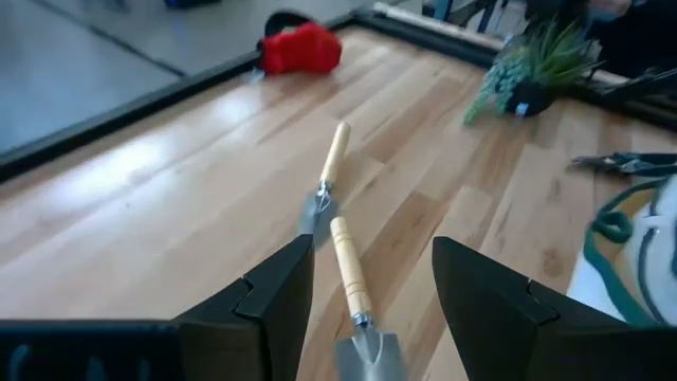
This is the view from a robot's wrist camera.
Q: If a ripple spread out evenly in all directions from the camera, which object would it pass first, the blade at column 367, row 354 or the red glove?
A: the blade
Q: If the red glove and the blade were slid sideways until both sat on one line of sight from the camera, which would block the view of the other, the red glove or the blade?
A: the blade
